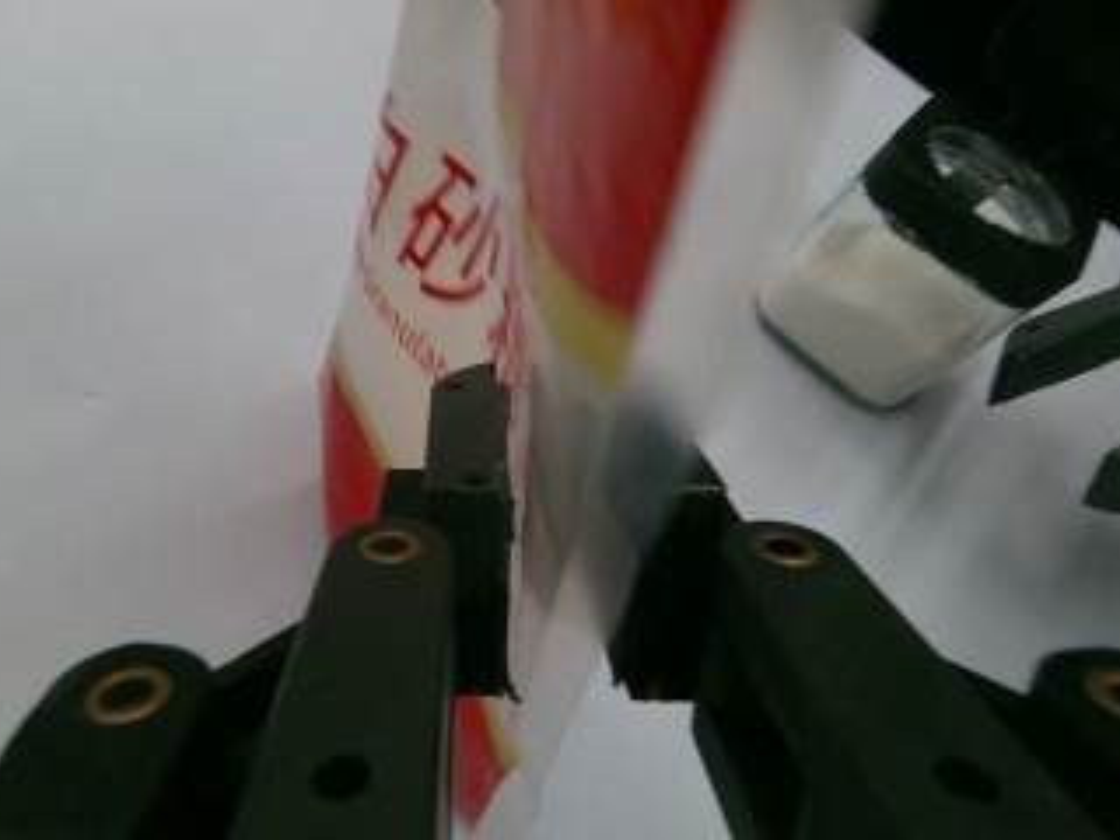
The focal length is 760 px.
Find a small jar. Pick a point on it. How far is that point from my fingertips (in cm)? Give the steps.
Where the fingertips would meet: at (530, 463), depth ≈ 11.2 cm
Small jar: at (950, 239), depth ≈ 23.9 cm
Ahead = object depth − fingertip depth = 23.9 − 11.2 = 12.7 cm
Right of the fingertips ≈ 14.6 cm
Down from the fingertips ≈ -6.3 cm
Distance = √(ahead² + right² + down²) = √(12.7² + 14.6² + (-6.3)²) = 20.4 cm
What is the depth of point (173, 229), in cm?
23.7
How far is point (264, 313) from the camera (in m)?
0.231
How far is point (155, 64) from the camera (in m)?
0.276
